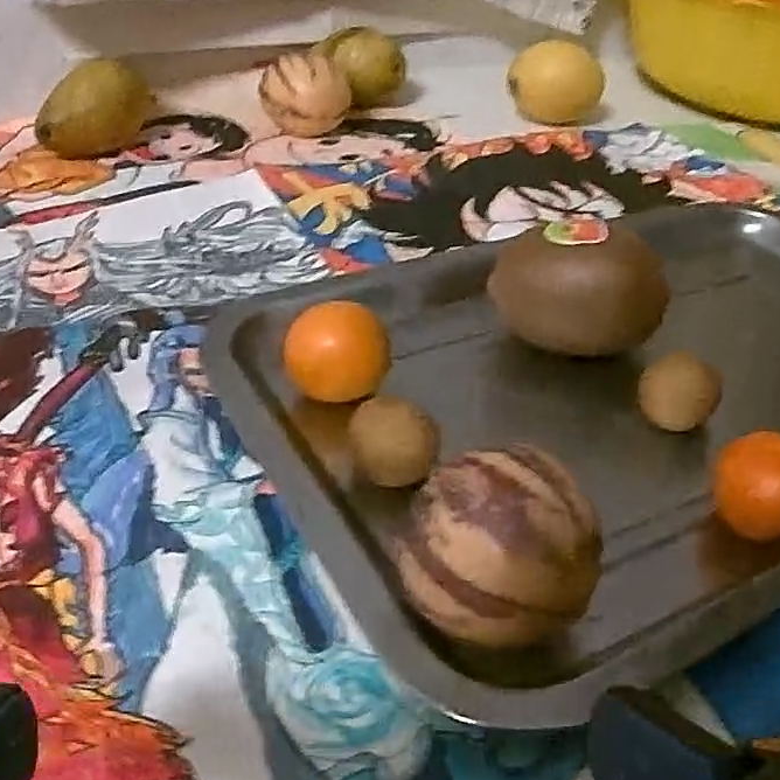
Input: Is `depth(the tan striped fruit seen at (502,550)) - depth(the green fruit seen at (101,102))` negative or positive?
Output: negative
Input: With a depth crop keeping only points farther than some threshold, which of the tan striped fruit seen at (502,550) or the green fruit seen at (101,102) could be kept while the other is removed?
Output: the green fruit
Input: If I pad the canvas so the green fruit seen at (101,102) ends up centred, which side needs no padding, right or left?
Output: right
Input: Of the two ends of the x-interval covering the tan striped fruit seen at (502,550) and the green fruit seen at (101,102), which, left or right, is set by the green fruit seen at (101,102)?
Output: left
